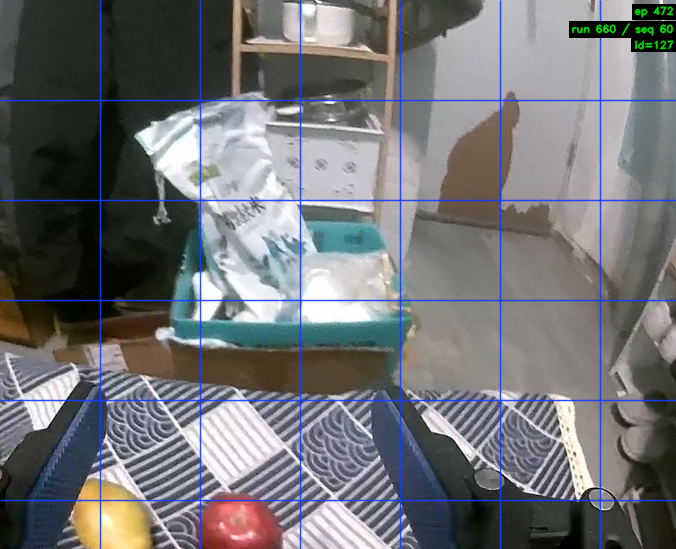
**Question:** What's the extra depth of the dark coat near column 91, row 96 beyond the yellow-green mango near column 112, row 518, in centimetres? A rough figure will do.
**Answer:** Around 27 centimeters, I think.

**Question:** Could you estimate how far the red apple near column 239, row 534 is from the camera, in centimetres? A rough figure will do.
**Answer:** About 28 centimeters.

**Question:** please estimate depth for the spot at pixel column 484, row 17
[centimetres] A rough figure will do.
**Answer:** 132 centimeters.

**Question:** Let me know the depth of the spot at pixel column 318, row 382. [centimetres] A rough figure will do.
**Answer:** Maybe 66 centimeters.

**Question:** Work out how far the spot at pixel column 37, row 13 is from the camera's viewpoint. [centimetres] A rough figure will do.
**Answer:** Estimated at 44 centimeters.

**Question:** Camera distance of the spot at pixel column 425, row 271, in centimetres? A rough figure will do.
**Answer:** Looks like 146 centimeters.

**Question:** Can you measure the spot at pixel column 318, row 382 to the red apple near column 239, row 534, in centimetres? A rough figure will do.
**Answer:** Close to 38 centimeters.

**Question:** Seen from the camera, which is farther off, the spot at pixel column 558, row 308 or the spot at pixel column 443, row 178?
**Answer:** That's the spot at pixel column 443, row 178.

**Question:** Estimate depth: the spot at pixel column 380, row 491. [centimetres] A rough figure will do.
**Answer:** I'd estimate 38 centimeters.

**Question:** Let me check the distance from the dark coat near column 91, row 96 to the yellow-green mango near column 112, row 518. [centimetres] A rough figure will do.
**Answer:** roughly 57 centimeters

